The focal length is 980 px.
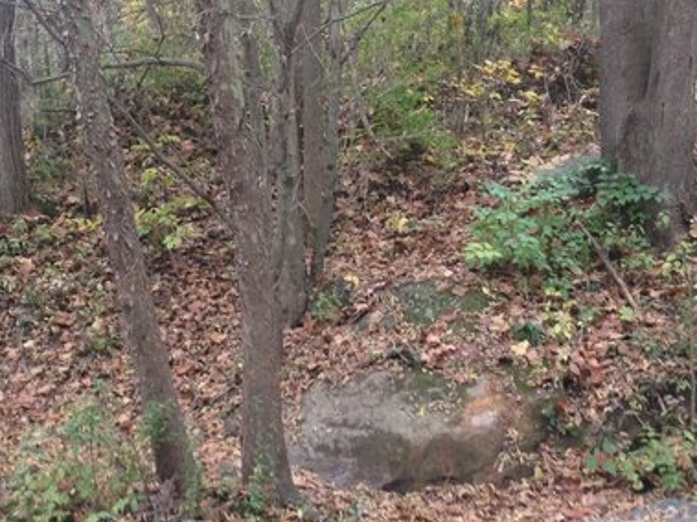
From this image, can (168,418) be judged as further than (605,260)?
No

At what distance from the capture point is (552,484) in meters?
7.96

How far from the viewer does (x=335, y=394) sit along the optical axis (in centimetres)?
896

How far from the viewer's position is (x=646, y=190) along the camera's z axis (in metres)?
10.1

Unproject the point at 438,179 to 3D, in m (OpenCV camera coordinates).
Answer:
(1.12, -1.00, 12.41)

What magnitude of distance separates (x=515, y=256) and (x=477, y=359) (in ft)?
4.48

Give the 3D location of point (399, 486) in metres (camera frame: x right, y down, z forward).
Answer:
(0.43, 1.90, 8.13)

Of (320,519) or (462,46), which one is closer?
(320,519)

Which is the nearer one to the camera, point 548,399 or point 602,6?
point 548,399

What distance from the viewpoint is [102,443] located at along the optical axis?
787 centimetres

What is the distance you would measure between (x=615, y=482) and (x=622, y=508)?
0.57 m

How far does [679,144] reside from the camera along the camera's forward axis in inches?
402

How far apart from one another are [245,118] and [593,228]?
470 centimetres

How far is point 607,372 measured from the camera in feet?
28.3

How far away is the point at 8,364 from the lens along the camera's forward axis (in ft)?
34.8

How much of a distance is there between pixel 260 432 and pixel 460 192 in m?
5.76

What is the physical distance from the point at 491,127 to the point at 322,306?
4254 millimetres

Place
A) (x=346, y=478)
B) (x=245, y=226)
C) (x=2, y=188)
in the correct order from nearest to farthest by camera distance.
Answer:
(x=245, y=226), (x=346, y=478), (x=2, y=188)

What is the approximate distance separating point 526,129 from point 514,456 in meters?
6.12

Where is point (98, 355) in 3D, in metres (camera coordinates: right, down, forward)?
(-2.77, 1.05, 10.69)

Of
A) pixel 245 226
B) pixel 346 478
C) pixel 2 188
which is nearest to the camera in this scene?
pixel 245 226

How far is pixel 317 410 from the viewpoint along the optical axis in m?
8.86

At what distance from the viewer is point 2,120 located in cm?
1292
